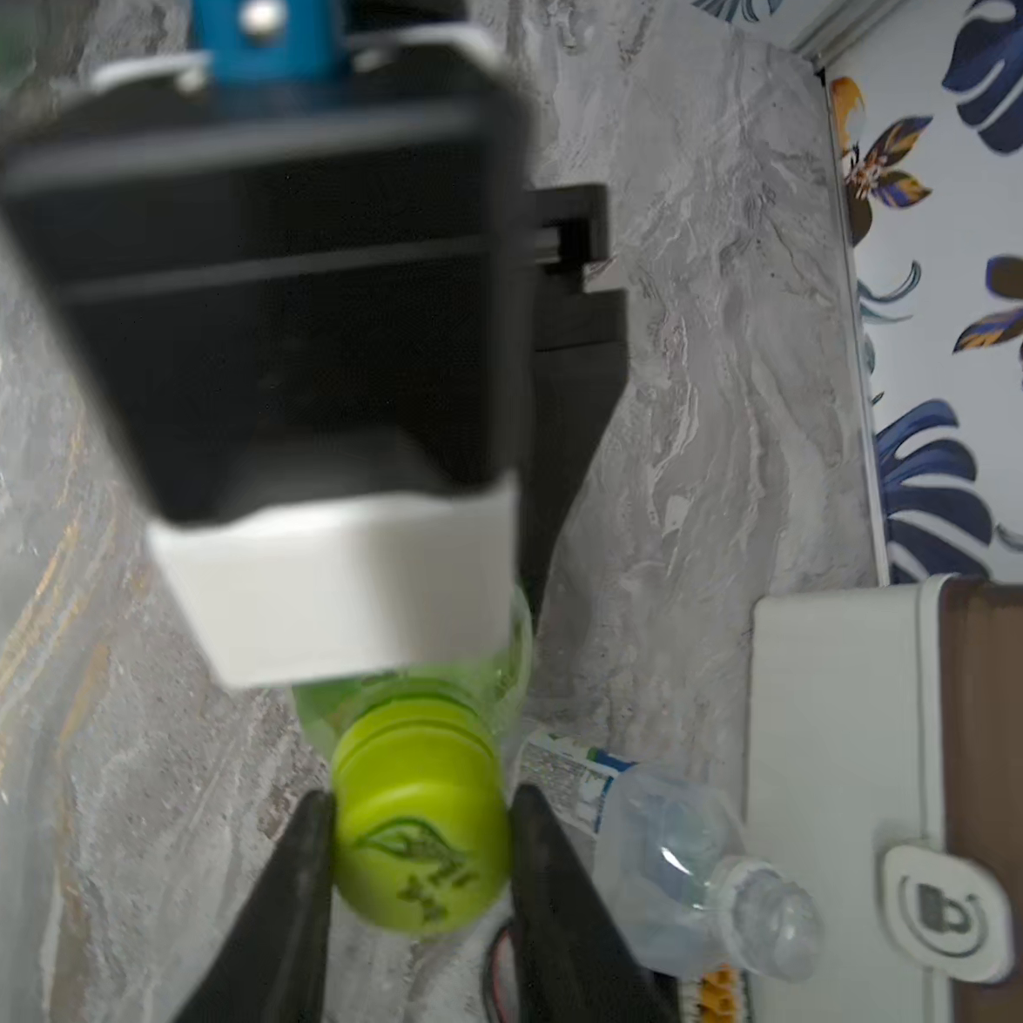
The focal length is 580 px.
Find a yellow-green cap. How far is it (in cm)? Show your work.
Pixel: (413, 767)
Endpoints: (336, 818), (507, 813)
Size in pixels = sqrt((507 - 336)^2 + (818 - 813)^2) = 171 px
Physical size ≈ 2.5 cm
Depth = focal length * physical size / size in pixels = 580 * 2.5 / 171 = 8.5 cm
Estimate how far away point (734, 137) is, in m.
0.557
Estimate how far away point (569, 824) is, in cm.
24.7
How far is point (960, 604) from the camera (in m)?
0.335
